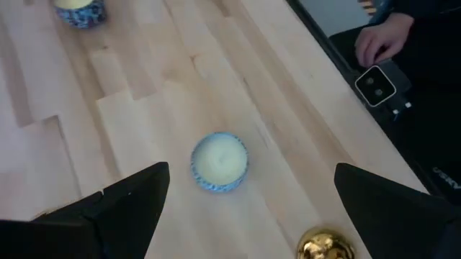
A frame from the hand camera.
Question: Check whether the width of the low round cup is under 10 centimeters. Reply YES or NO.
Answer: YES.

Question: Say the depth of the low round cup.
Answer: 24.7 centimeters.

